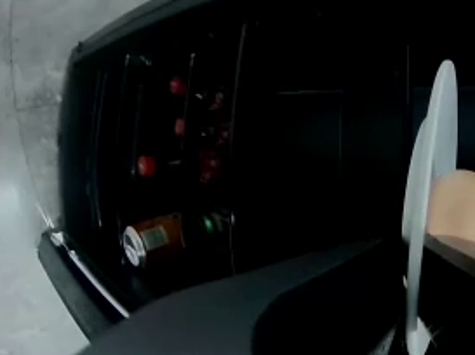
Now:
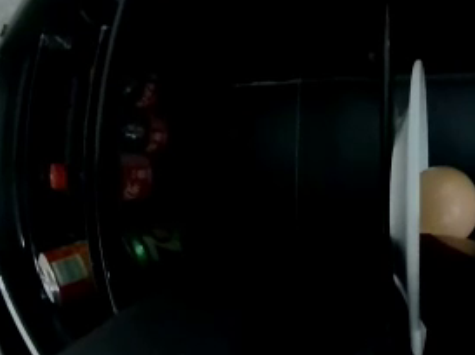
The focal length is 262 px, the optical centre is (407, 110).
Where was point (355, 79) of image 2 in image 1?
[385, 91]
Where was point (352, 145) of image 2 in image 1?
[382, 143]
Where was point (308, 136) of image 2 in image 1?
[348, 135]
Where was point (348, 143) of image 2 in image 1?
[379, 141]
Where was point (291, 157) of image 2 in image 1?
[334, 152]
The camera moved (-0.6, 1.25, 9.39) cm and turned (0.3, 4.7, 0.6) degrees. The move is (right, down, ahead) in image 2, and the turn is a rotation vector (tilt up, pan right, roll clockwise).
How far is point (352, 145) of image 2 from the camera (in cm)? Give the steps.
Same point in image 1: (382, 143)
Lens distortion: small
Corrected for the turn = (382, 143) rotated by (-0.3, -4.7, -0.6) degrees = (360, 145)
Parallax in x = 360 − 352 = 8 px, too small to triangulate
Depth ≈ 32.7 cm
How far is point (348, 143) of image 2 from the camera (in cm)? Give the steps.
Same point in image 1: (379, 141)
Lens distortion: small
Corrected for the turn = (379, 141) rotated by (-0.3, -4.7, -0.6) degrees = (357, 143)
Parallax in x = 357 − 348 = 9 px, too small to triangulate
Depth ≈ 32.8 cm
